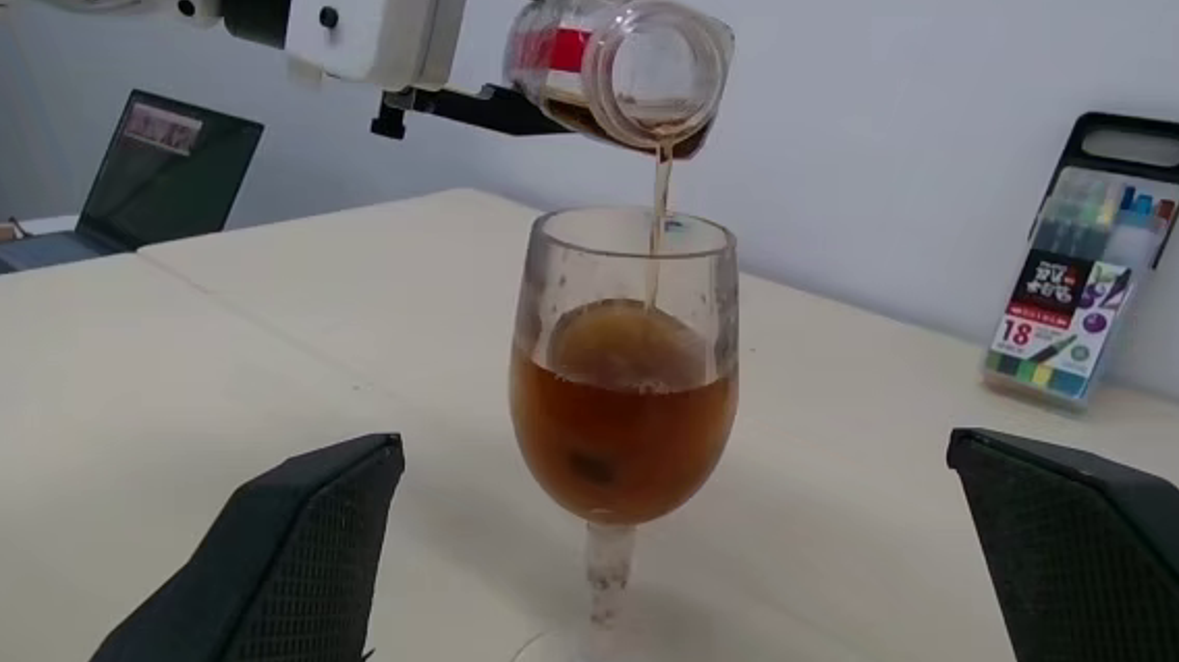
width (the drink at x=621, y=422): 6.5cm.
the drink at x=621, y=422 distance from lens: 22.1cm.
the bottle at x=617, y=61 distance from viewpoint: 21.9cm.
